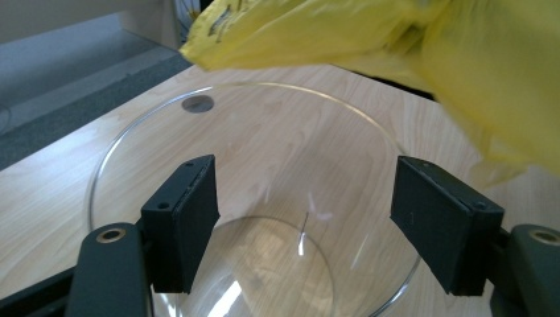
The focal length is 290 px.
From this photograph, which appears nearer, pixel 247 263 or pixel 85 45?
pixel 247 263

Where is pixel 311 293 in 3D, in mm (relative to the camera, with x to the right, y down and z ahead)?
(29, 122, 255)

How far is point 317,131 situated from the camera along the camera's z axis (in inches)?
16.36

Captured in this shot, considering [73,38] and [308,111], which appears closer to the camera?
[308,111]

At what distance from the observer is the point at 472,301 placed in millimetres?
264

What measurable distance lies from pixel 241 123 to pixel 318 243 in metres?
0.206

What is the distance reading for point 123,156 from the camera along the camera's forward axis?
0.349 m

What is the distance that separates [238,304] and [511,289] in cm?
22.3

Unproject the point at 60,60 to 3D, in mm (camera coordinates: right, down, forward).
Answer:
(-1284, -575, 1666)

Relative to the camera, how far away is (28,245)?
0.264 meters

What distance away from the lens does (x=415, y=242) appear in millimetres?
89

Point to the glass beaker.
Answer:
(251, 198)

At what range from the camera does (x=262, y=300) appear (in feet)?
0.815

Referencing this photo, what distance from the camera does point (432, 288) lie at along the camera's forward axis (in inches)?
10.55

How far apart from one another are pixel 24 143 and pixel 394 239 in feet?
4.956

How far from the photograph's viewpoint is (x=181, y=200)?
0.074 metres

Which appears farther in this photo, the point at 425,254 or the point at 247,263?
the point at 247,263

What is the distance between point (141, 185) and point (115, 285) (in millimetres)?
296
